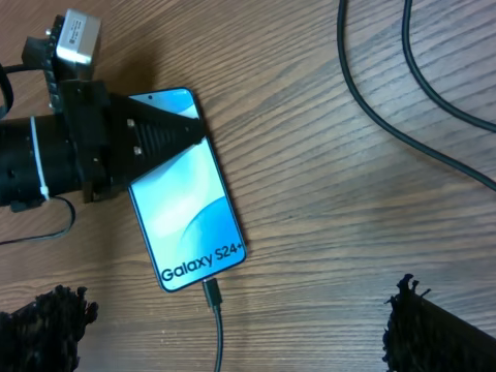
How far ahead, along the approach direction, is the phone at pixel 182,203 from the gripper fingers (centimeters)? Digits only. 17.6
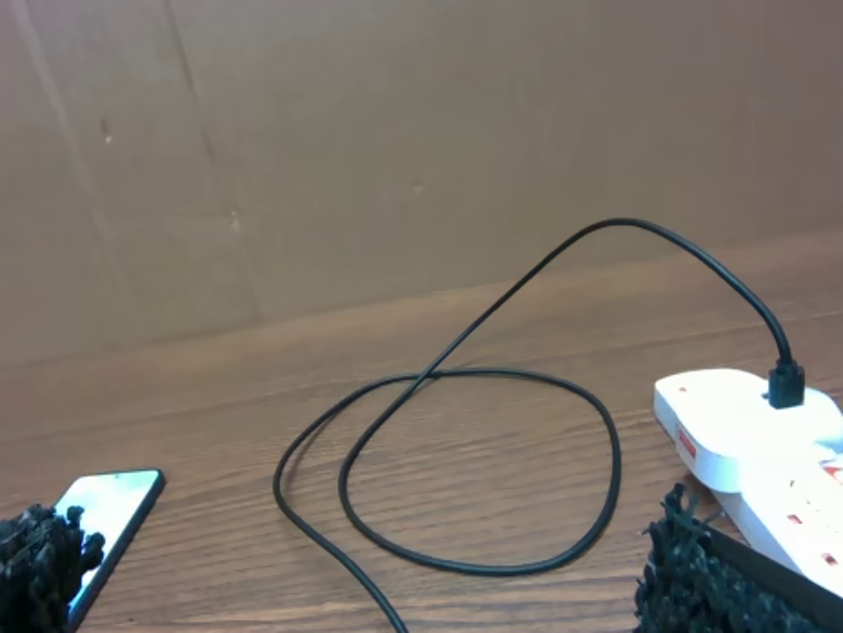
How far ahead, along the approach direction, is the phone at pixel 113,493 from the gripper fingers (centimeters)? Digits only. 25.7
